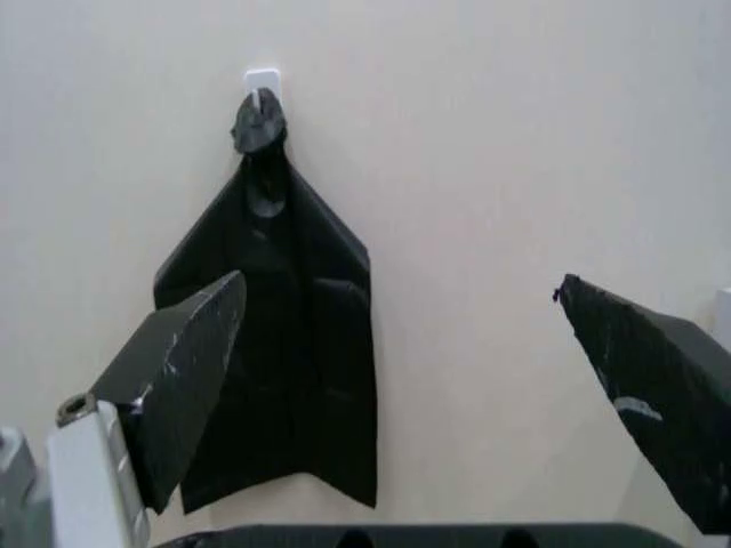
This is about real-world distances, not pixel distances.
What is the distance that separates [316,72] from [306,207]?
13.7cm

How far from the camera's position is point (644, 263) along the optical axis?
49.5cm

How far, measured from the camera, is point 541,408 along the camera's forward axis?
52.7 centimetres

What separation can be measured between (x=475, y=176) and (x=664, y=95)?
0.812ft

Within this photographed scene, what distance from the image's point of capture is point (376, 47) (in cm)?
48.3

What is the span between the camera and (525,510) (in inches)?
21.57

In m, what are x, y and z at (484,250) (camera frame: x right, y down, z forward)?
(0.169, -0.026, 0.506)

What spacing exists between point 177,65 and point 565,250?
1.823ft

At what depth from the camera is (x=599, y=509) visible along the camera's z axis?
0.541 m

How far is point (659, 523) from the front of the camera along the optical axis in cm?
53.8

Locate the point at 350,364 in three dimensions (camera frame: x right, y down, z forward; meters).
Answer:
(-0.013, 0.086, 0.479)

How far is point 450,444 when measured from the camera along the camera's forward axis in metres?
0.542

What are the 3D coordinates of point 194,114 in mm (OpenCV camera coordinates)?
(-225, -164, 505)

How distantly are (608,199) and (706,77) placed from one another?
0.157 meters

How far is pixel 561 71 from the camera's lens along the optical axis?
473mm

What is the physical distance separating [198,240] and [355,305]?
0.696 ft

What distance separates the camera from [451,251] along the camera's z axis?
508 mm

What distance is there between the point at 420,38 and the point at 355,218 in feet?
0.635
